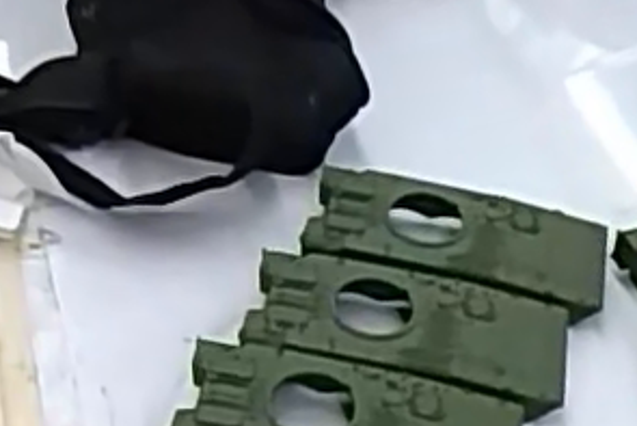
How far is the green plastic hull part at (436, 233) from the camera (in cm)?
46.2
